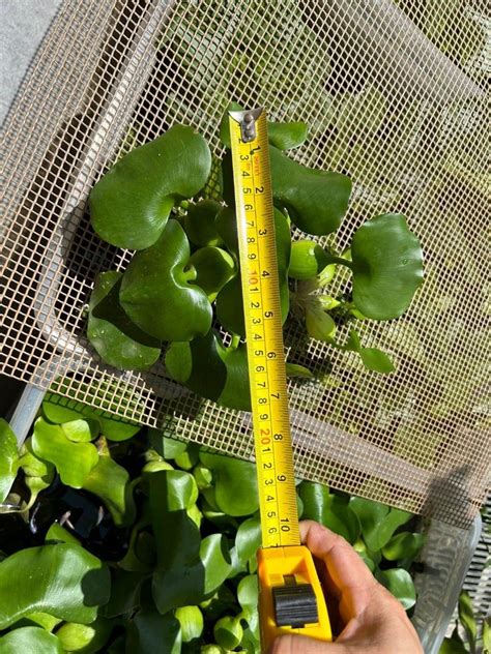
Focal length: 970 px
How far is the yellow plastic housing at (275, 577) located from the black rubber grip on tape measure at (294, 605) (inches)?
Best guess: 0.9 inches.
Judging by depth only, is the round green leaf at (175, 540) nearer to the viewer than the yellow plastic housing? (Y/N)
N.
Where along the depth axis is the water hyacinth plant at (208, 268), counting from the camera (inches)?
Depth: 22.5 inches.
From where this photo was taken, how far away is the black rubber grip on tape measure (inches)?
Somewhere near 19.5 inches.
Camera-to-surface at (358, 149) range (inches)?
Looks like 27.7 inches.
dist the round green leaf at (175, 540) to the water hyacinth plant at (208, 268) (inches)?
About 8.0 inches, straight-line.
